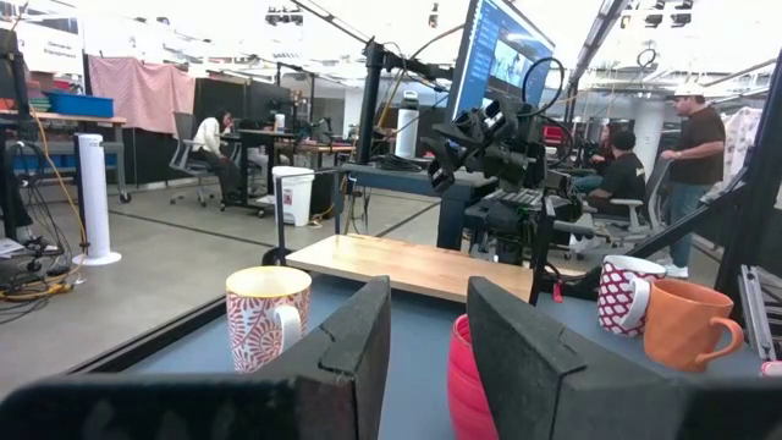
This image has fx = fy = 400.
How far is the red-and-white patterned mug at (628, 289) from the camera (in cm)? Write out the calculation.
Physical size ≈ 12.0 cm
Opposite edges: (617, 334), (636, 258)
Size in the image = sqrt((636 - 617)^2 + (334 - 258)^2) = 78 px
Distance from the camera = focal length * physical size / size in the image = 400 * 12.0 / 78 = 61.5 cm
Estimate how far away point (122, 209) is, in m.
4.51
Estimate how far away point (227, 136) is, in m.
4.19
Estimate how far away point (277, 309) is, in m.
0.36
